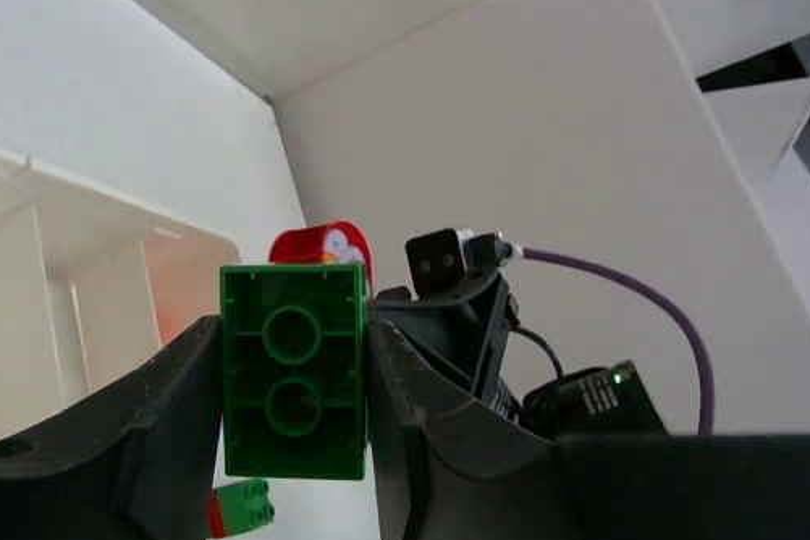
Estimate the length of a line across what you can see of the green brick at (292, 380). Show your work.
True size ≈ 4.6 cm
Edge pixels: (292, 265), (292, 476)
Size in the image = 476 − 265 = 211 px
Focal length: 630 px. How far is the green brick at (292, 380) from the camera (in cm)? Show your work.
Depth = focal length × true size / size in the image = 630 × 4.6 / 211 = 13.7 cm
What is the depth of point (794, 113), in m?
1.143
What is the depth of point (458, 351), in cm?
32.6
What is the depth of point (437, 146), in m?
0.904
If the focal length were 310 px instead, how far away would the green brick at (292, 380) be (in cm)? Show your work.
Depth = focal length × true size / size in the image = 310 × 4.6 / 211 = 6.8 cm
